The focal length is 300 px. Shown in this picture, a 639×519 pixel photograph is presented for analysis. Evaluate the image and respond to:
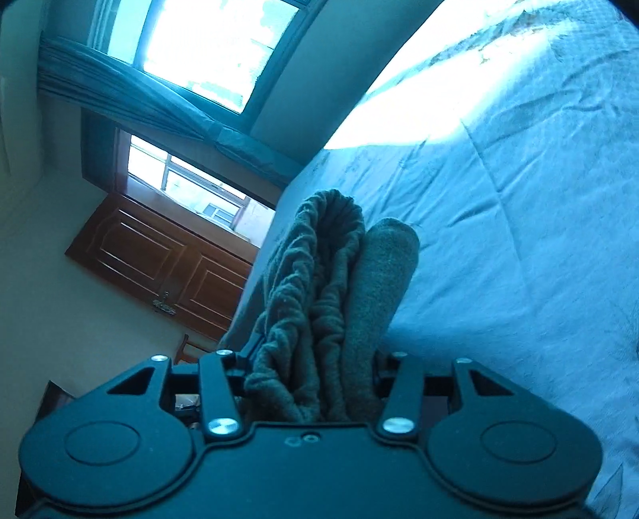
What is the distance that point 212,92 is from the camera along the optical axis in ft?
5.209

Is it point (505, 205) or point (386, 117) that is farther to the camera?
point (386, 117)

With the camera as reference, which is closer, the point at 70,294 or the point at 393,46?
the point at 393,46

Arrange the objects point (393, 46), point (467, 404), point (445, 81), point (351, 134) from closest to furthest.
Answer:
point (467, 404), point (445, 81), point (351, 134), point (393, 46)

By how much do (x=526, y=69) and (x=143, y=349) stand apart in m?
2.462

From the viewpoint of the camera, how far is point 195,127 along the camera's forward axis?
1.503m

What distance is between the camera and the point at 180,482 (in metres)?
0.038

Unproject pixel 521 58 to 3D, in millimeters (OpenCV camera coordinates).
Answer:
(214, -221, 187)

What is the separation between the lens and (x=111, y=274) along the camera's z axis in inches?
77.64

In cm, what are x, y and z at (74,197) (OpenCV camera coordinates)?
(-224.3, -70.5, 205.7)

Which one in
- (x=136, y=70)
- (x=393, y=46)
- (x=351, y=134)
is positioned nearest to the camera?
(x=351, y=134)

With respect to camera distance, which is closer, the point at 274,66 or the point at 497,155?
the point at 497,155

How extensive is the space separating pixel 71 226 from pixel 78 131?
2.764 feet

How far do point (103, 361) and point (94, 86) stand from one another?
196.9 centimetres

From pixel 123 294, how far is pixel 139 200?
878 millimetres

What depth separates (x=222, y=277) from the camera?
2.454 metres

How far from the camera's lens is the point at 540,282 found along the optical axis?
124 mm

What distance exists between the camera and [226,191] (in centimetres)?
413.6

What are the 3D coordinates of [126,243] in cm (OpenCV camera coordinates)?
(-155.8, -24.3, 212.0)

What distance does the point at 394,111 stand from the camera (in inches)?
19.25

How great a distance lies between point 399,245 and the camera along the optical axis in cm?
13.1

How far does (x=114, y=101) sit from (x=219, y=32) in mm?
799

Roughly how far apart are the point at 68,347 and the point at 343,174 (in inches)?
91.30
